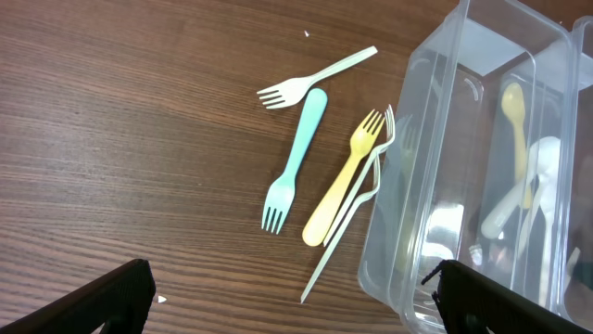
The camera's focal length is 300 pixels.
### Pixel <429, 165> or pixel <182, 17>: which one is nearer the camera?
Pixel <429, 165>.

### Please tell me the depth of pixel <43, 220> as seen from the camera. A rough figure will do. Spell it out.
Twenty-four centimetres.

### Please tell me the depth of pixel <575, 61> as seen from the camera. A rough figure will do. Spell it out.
Thirty-one centimetres.

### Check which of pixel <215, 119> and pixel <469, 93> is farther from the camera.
Pixel <469, 93>.

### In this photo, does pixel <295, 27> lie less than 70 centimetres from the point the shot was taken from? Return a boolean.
True

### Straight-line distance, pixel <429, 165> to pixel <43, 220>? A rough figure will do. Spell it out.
Thirty-two centimetres.

